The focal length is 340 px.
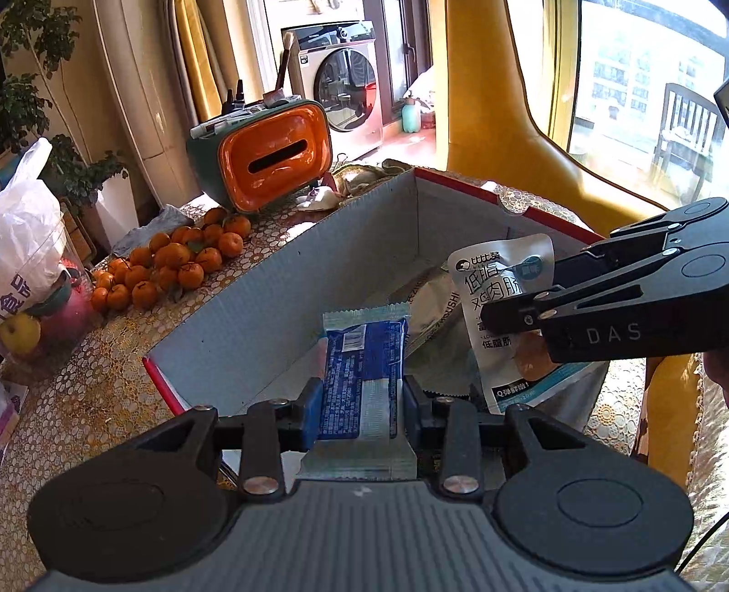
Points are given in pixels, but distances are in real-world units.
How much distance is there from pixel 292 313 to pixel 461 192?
176 millimetres

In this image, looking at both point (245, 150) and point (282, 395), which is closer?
point (282, 395)

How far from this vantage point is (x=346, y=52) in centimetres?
142.2

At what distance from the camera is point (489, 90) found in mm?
515

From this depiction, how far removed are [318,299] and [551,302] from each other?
7.69 inches

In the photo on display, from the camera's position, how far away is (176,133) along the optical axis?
3.938ft

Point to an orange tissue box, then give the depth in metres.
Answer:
[274,160], 0.442 metres

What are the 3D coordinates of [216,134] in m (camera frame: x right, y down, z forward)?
(-0.193, -0.227, 0.386)

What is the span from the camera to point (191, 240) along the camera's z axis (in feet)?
1.364

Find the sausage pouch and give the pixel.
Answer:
[497, 296]

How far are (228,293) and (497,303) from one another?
0.163m

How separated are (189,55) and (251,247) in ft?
3.669

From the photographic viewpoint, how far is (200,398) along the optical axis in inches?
8.86

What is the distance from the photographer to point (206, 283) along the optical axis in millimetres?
392

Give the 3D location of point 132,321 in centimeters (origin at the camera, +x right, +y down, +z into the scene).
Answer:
(-29.0, 2.1, 36.3)

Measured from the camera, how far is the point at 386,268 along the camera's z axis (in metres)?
0.336

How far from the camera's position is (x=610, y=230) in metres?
0.515

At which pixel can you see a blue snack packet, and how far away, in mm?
(362,364), 154 mm

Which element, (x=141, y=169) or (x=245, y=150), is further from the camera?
(x=141, y=169)

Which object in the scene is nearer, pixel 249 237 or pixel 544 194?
pixel 249 237

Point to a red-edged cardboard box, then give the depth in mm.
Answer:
(255, 292), 229 mm
